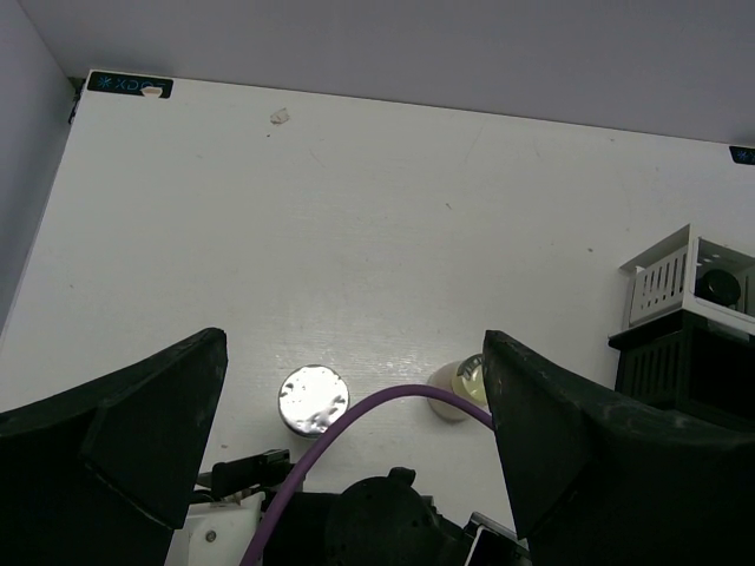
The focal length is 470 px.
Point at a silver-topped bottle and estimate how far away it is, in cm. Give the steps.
Pixel: (313, 399)
Opposite edges: (286, 425), (336, 374)
Size in pixels = √((336 − 286)² + (425 − 374)²) = 71 px
Actual size ≈ 5.7 cm
Distance from the camera = focal length × actual size / size in pixels = 470 × 5.7 / 71 = 37.7 cm
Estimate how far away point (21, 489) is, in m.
0.063
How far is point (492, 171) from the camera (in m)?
0.664
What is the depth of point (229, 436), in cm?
49.5
